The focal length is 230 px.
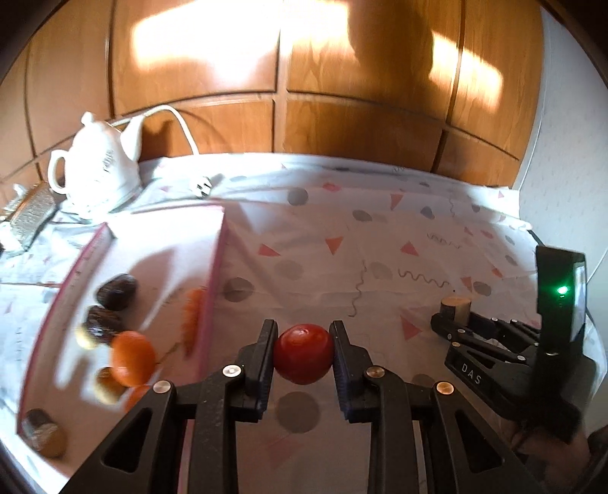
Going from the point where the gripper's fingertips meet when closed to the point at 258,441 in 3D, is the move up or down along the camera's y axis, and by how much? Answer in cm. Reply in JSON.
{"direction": "down", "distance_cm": 8.0}

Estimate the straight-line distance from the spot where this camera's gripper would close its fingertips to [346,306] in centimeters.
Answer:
9.2

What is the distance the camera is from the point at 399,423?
5.0 cm

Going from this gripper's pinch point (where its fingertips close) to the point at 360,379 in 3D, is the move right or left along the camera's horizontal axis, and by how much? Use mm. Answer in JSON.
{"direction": "right", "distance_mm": 21}

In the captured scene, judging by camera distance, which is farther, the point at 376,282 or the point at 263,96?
the point at 263,96

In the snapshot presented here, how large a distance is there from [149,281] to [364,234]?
10.49 inches

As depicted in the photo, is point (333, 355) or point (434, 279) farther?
point (434, 279)

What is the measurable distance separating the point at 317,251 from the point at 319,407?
0.560 feet

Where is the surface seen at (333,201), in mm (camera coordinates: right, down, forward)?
(47, -94, 340)

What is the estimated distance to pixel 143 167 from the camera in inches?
15.03

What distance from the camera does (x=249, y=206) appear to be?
0.303 m

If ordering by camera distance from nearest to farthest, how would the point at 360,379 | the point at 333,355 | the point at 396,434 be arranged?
1. the point at 396,434
2. the point at 360,379
3. the point at 333,355

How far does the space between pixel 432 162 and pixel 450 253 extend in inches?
12.08

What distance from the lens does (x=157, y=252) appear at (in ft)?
0.774

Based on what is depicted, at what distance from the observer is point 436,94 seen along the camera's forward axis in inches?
13.68

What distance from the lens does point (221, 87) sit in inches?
13.01

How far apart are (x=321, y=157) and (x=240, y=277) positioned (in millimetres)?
333

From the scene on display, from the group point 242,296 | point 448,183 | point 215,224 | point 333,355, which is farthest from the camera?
point 448,183

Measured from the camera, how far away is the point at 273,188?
0.346 meters

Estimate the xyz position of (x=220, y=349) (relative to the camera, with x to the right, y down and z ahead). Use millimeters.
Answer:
(-64, 66, 166)

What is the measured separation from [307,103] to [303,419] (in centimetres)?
48.4

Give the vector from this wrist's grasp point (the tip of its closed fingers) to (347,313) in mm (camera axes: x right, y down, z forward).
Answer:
(41, 9, 76)

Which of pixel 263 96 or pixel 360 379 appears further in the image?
pixel 263 96

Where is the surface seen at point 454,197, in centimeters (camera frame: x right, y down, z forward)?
(35.4, -15.7, 44.2)

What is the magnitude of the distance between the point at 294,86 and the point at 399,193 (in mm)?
281

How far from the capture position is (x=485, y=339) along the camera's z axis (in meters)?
0.177

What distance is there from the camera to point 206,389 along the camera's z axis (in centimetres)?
6.4
